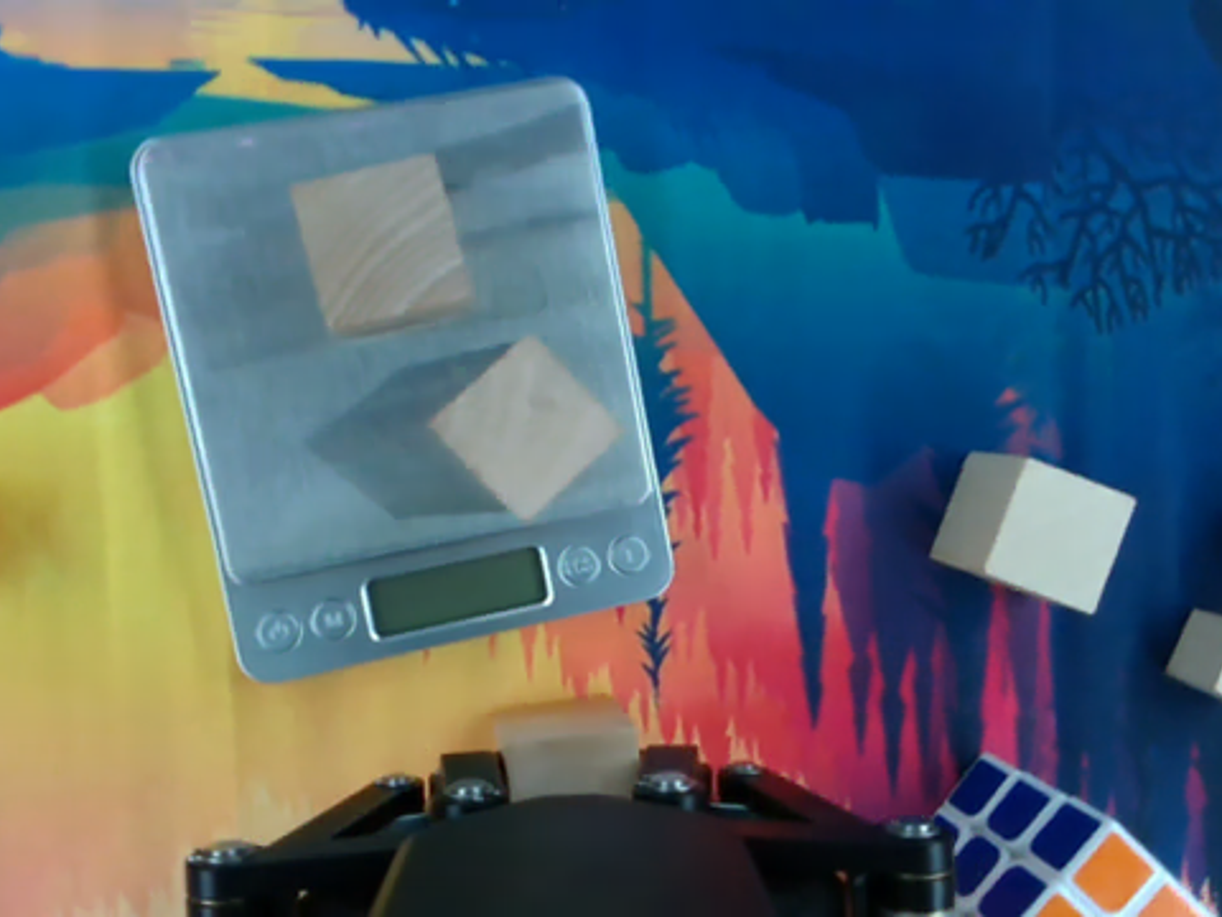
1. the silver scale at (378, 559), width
About 104 mm.
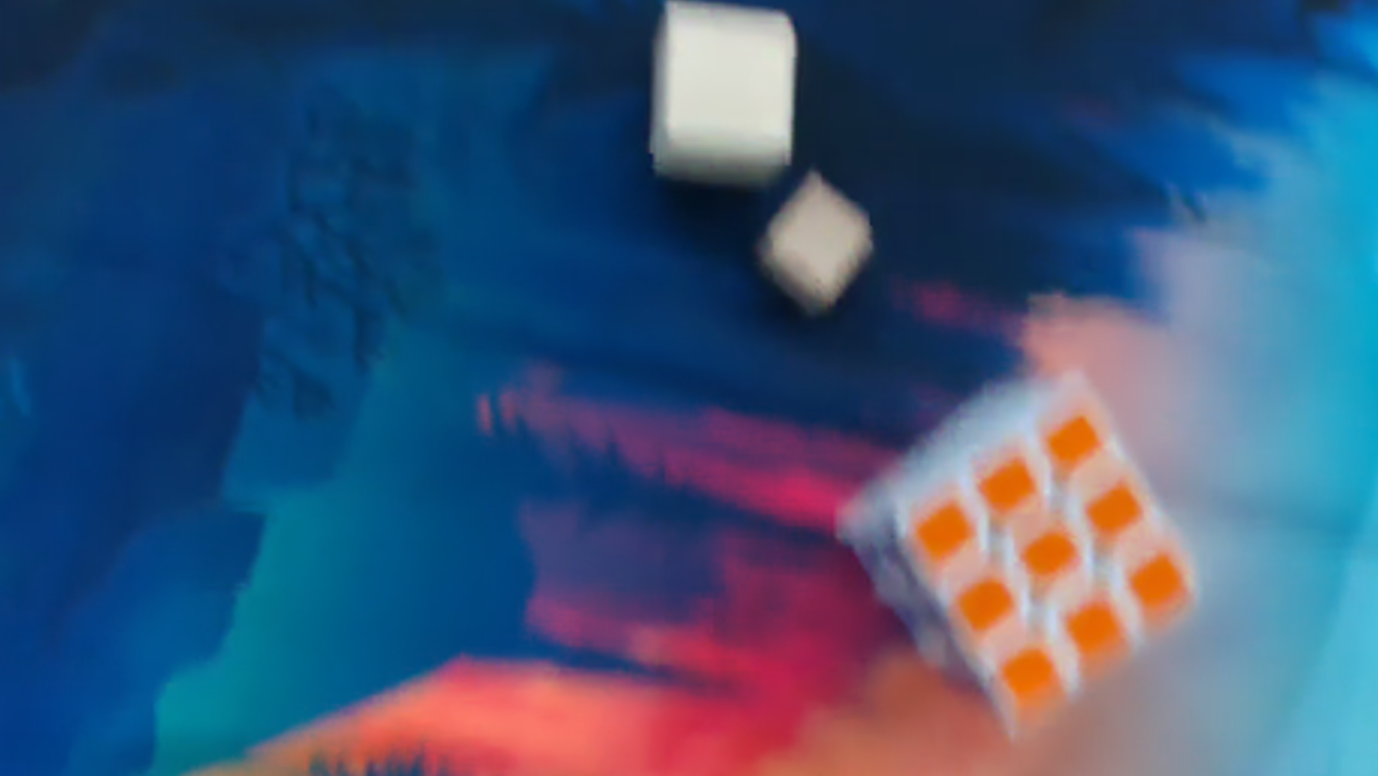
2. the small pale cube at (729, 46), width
About 33 mm.
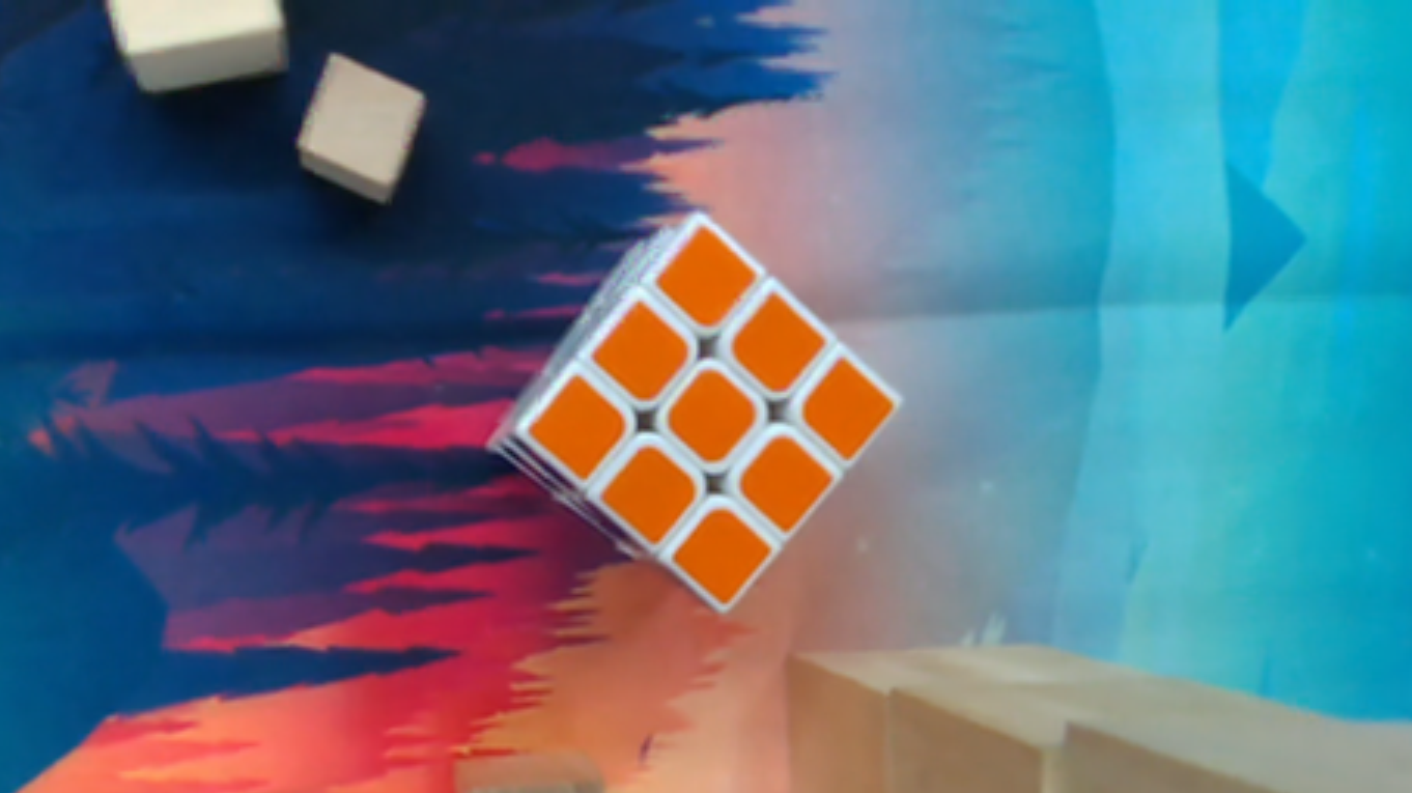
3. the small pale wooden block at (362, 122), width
About 22 mm.
